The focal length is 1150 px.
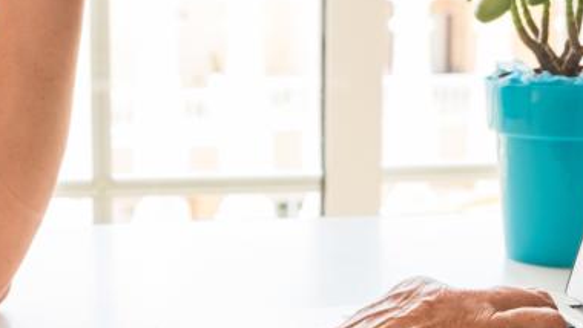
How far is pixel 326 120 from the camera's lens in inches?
78.9

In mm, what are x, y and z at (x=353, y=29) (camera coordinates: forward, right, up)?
(1978, 107, 231)

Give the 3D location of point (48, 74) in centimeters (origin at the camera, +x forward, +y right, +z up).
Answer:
(99, -21, 8)

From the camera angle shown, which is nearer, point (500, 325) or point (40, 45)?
point (500, 325)

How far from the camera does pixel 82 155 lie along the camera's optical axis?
1951 millimetres

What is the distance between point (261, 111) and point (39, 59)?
3.57 feet

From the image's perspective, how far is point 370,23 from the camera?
198 cm

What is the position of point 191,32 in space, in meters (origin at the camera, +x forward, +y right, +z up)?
(2.04, -0.18, 0.23)

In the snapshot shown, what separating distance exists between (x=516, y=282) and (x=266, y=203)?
3.53 ft

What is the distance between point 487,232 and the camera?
122cm

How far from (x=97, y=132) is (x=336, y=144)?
1.35 ft

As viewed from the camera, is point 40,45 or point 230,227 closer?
point 40,45

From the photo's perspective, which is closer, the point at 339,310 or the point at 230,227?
the point at 339,310

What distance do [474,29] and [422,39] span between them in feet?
0.40

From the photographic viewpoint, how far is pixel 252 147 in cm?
206

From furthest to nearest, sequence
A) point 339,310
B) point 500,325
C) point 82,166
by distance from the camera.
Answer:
point 82,166, point 339,310, point 500,325

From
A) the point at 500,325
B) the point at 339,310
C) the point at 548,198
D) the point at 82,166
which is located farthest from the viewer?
the point at 82,166

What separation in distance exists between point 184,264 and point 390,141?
1054 mm

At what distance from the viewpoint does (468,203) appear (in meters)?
2.14

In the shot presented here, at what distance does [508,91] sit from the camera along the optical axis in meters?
1.03

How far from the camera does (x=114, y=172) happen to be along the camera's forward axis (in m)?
1.97

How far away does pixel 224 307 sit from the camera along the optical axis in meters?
0.93

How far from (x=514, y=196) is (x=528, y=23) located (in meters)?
0.16
